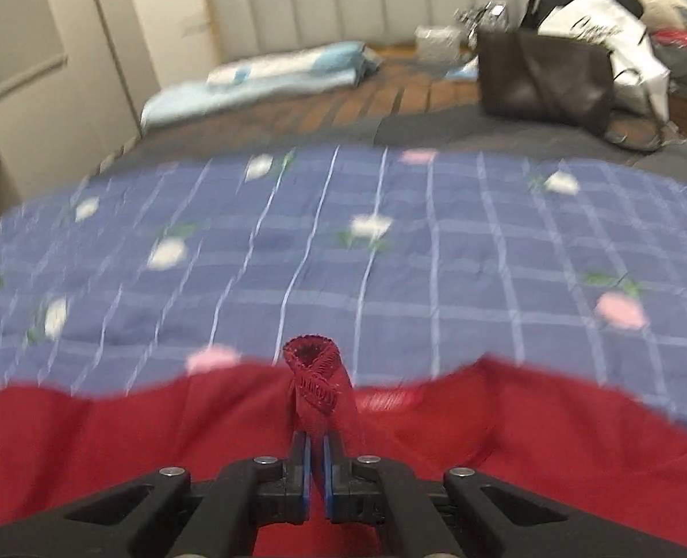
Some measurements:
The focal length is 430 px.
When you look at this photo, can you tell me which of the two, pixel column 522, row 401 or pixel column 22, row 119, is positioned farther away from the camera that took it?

pixel column 22, row 119

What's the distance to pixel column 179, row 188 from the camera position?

62.2 centimetres

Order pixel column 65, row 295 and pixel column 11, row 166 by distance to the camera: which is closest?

pixel column 65, row 295

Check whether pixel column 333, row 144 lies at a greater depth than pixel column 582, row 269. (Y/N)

Y

